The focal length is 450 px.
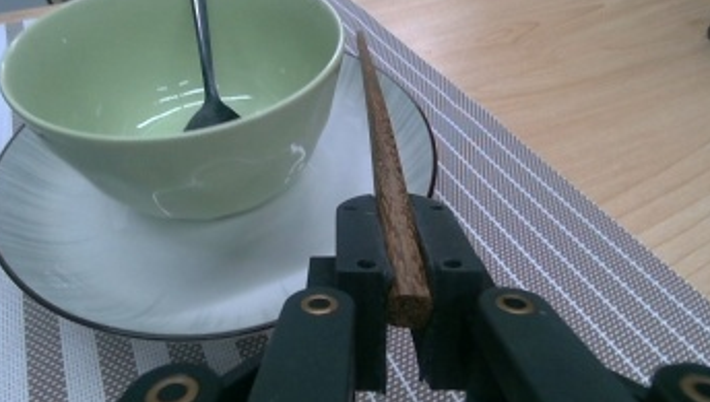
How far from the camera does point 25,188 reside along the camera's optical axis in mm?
178

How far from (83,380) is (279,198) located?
0.328ft

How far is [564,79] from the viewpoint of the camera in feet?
0.955

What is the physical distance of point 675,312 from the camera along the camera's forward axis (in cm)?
17.9

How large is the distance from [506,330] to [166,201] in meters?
0.130

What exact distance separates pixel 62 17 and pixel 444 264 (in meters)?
0.182

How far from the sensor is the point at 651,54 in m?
0.316

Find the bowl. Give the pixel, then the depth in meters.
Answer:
(162, 75), 0.207 meters

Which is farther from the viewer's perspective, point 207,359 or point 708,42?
point 708,42

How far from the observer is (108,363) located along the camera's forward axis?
0.508ft

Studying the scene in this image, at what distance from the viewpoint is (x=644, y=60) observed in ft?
1.018

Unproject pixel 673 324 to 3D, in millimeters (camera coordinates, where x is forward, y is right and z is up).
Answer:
(175, 124, -48)

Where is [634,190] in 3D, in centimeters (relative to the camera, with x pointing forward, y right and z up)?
(22.5, 13.9, 0.5)

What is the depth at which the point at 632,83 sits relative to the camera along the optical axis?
0.291 meters

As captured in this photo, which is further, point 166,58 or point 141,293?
point 166,58

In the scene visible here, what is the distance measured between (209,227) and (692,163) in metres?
0.248

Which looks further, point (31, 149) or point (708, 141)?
point (708, 141)

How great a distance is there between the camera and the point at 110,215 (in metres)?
0.189
